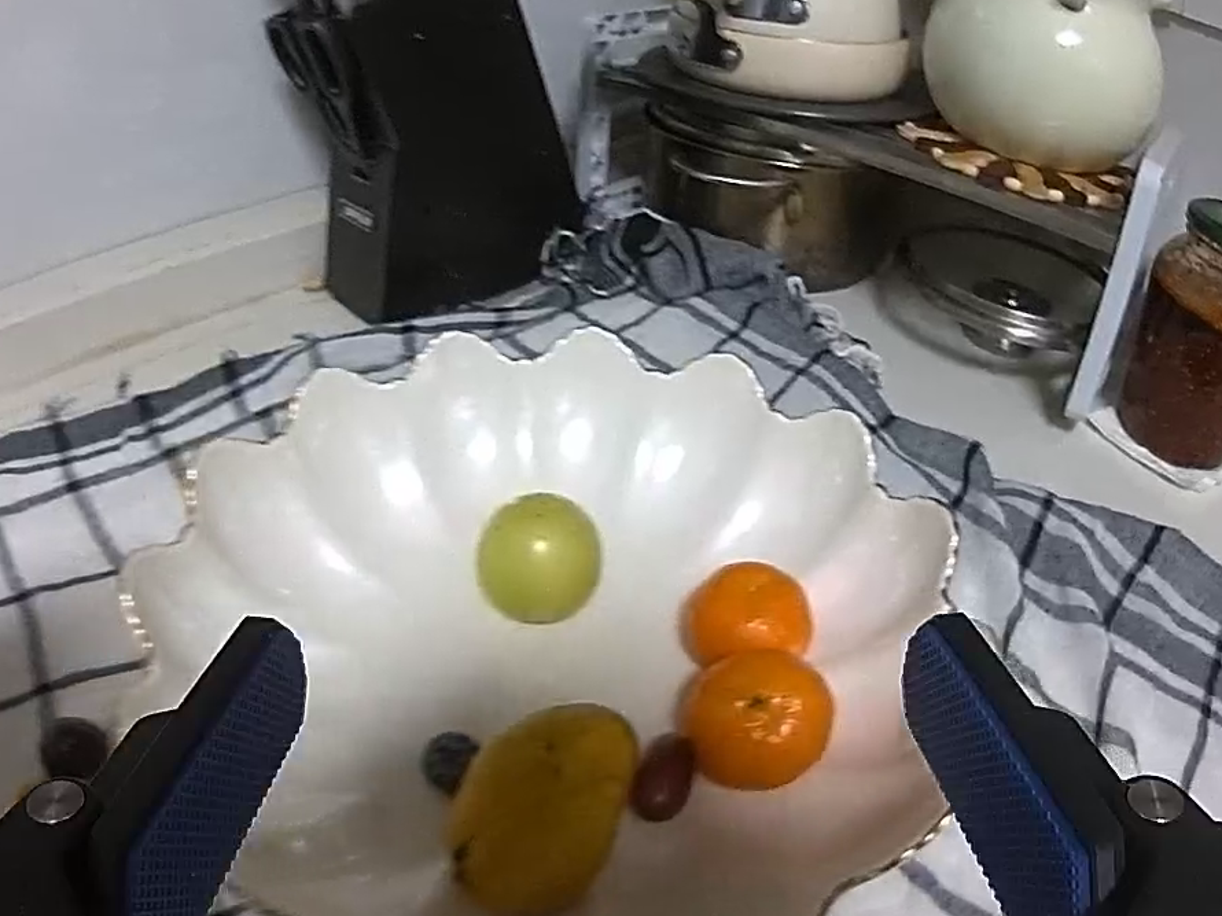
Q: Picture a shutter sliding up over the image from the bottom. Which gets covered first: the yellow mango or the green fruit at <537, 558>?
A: the yellow mango
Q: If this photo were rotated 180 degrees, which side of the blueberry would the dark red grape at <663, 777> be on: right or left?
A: left
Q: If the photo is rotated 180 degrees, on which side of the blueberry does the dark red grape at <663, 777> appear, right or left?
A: left
